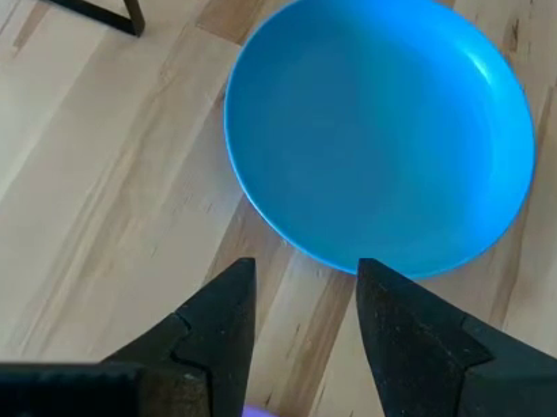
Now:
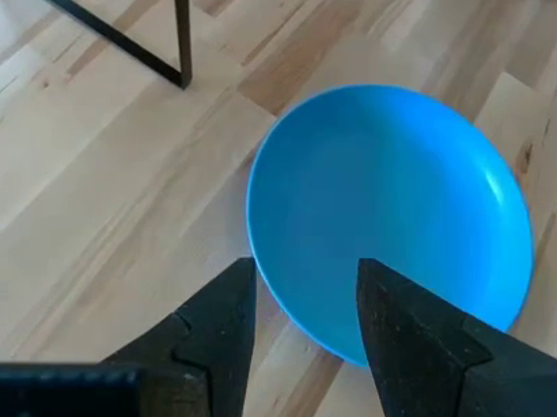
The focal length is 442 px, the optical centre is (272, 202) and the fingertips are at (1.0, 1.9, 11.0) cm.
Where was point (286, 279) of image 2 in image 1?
[284, 210]
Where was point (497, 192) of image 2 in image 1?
[488, 76]
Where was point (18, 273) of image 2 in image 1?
[15, 257]
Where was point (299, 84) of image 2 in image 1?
[259, 6]
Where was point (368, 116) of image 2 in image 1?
[339, 22]
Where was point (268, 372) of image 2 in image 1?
[284, 303]
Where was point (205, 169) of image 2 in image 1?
[179, 114]
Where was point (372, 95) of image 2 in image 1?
out of view
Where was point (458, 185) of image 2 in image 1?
[447, 79]
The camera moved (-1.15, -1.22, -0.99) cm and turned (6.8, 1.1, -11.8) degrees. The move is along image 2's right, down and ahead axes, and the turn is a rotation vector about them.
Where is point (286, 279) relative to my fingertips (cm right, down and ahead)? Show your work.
Same point in image 1: (284, 210)
Lens distortion: small
Corrected for the turn = (284, 210) rotated by (-6.8, -1.1, 11.8) degrees = (268, 264)
Shift in x = 268 − 286 = -18 px
Pixels from centre = 268 − 272 = -4 px
Depth = (focal length × move right − pixels from centre × move ahead) / shift = (442 × (-1.15) − (-4) × (-0.99)) / (-18) = (-508.3 − 3.96) / (-18) = -512.26 / (-18) = 28.5 cm
Right of the camera = (x − centre x) × depth / focal length = (286 − 272) × 28.5 / 442 = 0.9 cm
Down from the camera = (y − centre y) × depth / focal length = (279 − 202) × 28.5 / 442 = 5.0 cm
Offset = (right, down, depth) − fingertips = (0.9, 5.0, 28.5) − (1.0, 1.9, 11.0) = (-0.1, 3.1, 17.5) cm
Between the fingers? no
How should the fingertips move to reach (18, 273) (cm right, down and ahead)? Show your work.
Same point in image 1: (15, 257)
Lens distortion: small
Corrected for the turn = (15, 257) rotated by (-6.8, -1.1, 11.8) degrees = (-12, 255)
Shift in x = -12 − 18 = -30 px
Pixels from centre = -12 − 272 = -284 px
Depth = (focal length × move right − pixels from centre × move ahead) / shift = (442 × (-1.15) − (-284) × (-0.99)) / (-30) = (-508.3 − 281.16) / (-30) = -789.46 / (-30) = 26.3 cm
Right of the camera ≈ -15.3 cm
Down from the camera ≈ 4.3 cm
Offset = (right, down, depth) − fingertips = (-15.3, 4.3, 26.3) − (1.0, 1.9, 11.0) = (-16.3, 2.4, 15.3) cm
Between the fingers? no
